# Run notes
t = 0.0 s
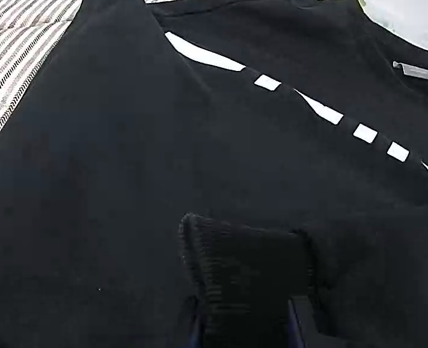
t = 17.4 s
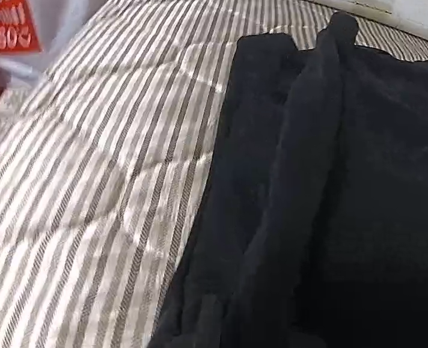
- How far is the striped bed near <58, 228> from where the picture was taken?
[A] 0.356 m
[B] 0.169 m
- [B]
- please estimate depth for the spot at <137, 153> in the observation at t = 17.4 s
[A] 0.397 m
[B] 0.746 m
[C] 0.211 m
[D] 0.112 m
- [C]
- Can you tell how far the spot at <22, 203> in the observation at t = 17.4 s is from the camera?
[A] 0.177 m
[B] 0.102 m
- [A]
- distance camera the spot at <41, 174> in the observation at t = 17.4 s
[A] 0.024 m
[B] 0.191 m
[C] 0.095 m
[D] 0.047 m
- [B]
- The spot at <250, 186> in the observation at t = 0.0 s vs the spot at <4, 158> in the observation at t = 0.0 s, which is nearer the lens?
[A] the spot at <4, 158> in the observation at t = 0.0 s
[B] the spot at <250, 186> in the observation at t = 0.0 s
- [A]
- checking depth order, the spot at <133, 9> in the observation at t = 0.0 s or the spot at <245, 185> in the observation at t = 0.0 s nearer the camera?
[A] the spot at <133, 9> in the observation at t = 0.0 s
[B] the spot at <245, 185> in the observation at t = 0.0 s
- [B]
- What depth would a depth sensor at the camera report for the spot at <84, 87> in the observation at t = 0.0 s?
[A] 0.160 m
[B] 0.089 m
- [A]
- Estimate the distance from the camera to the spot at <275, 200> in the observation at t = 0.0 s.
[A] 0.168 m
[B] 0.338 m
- [A]
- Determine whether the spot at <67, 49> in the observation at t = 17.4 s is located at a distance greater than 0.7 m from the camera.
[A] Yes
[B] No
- [B]
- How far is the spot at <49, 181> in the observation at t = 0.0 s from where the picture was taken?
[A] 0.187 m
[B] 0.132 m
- [B]
